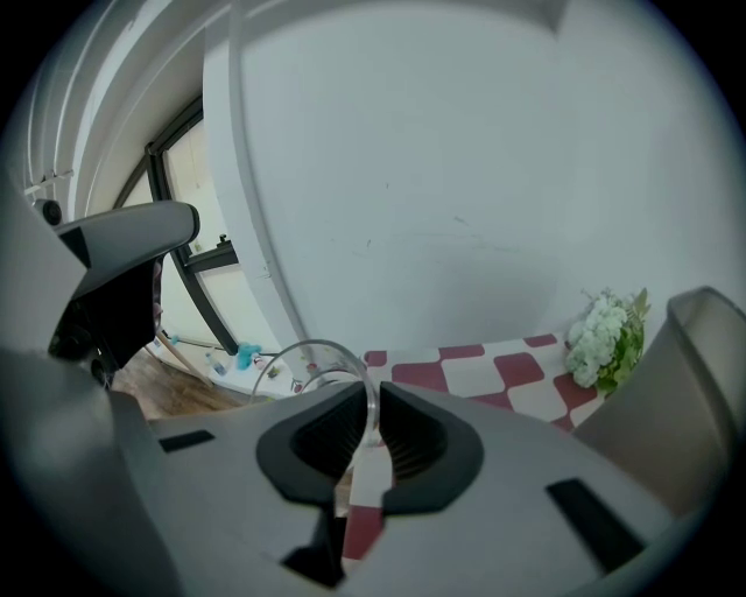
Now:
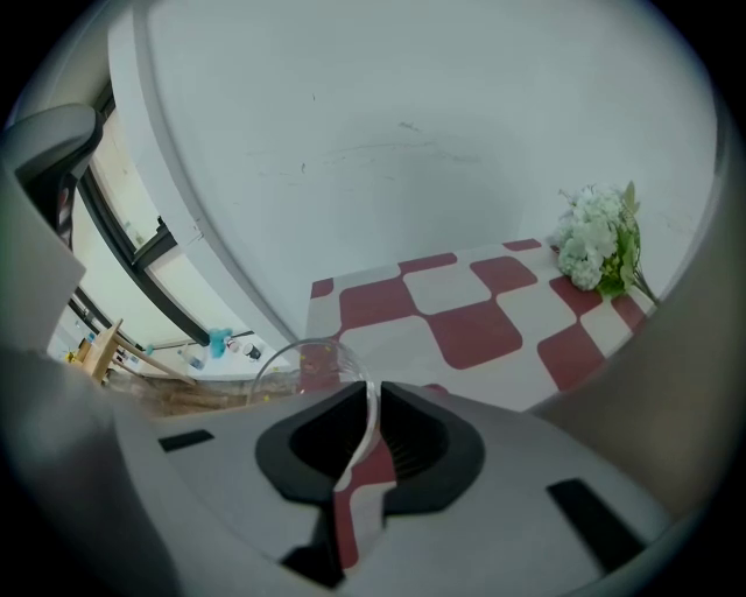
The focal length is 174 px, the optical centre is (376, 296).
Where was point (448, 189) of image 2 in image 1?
[485, 275]
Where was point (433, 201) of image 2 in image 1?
[471, 283]
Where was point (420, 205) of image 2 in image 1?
[459, 286]
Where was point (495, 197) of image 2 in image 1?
[526, 282]
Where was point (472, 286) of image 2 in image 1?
[492, 378]
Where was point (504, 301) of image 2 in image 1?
[513, 394]
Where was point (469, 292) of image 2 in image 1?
[488, 383]
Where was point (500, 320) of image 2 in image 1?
[507, 408]
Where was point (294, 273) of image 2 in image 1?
[340, 322]
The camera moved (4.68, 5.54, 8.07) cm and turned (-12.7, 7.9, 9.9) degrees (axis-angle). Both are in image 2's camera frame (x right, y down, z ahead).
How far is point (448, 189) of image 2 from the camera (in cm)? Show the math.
Same point in image 1: (485, 275)
Lens distortion: too large to triangulate
Depth by eye ≈ 37.4 cm
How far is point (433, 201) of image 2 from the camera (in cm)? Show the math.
Same point in image 1: (471, 283)
Lens distortion: too large to triangulate
Depth by eye ≈ 39.3 cm
